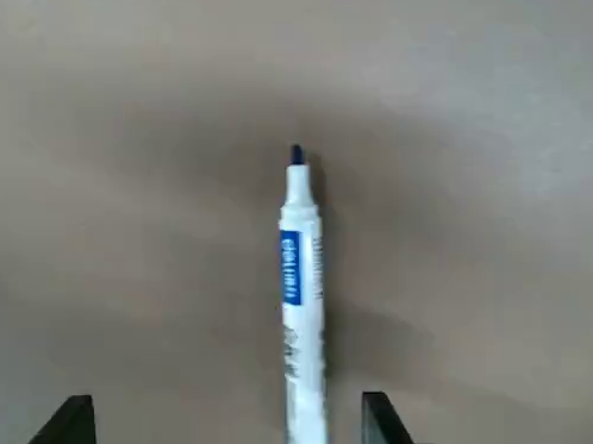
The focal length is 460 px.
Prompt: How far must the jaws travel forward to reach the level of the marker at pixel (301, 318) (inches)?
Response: 0.9 inches in the pointing direction.

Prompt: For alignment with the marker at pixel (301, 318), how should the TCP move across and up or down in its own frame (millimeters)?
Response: Go 25 millimeters to the right and 21 millimeters up.

